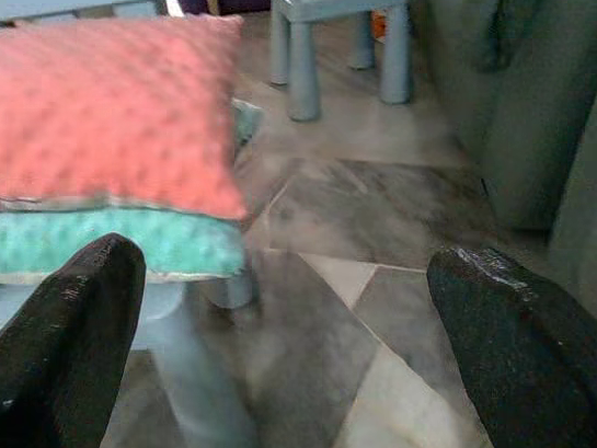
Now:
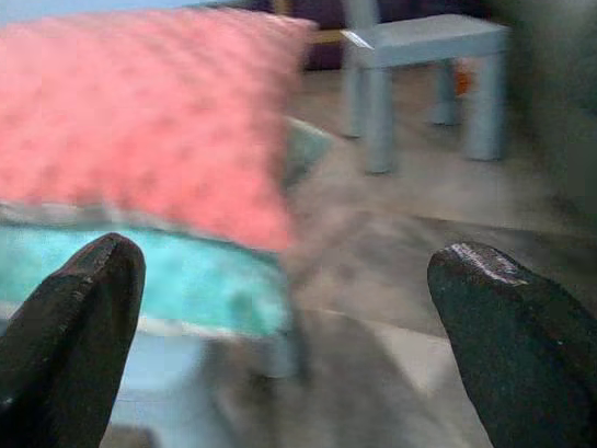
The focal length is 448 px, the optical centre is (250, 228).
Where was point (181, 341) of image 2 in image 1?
[167, 285]
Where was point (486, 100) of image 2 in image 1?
[397, 49]
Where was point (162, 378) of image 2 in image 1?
[162, 314]
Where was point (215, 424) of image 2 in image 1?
[199, 342]
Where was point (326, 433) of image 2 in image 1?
[277, 346]
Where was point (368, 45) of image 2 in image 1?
[292, 0]
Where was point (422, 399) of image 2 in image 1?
[350, 311]
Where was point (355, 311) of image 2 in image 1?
[293, 247]
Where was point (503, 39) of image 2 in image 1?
out of view
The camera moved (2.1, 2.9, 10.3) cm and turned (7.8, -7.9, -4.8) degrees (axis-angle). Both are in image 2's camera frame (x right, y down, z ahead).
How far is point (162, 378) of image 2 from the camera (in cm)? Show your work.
In image 1: (162, 314)
Lens distortion: small
Without the rotation = (162, 314) rotated by (-7.8, 7.9, 4.8) degrees = (213, 372)
Disparity in x = 213 − 162 = 51 px
Pixels from centre = 213 − 250 = -37 px
Depth = (focal length × move right − pixels from centre × move ahead) / disparity = (448 × 2.1 − (-37) × 10.3) / 51 = (940.8 − (-381.1)) / 51 = 1321.9 / 51 = 25.9 cm
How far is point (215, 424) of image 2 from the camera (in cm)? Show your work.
In image 1: (199, 342)
Lens distortion: small
Without the rotation = (199, 342) rotated by (-7.8, 7.9, 4.8) degrees = (248, 406)
Disparity in x = 248 − 215 = 33 px
Pixels from centre = 248 − 250 = -2 px
Depth = (focal length × move right − pixels from centre × move ahead) / disparity = (448 × 2.1 − (-2) × 10.3) / 33 = (940.8 − (-20.6)) / 33 = 961.4 / 33 = 29.1 cm
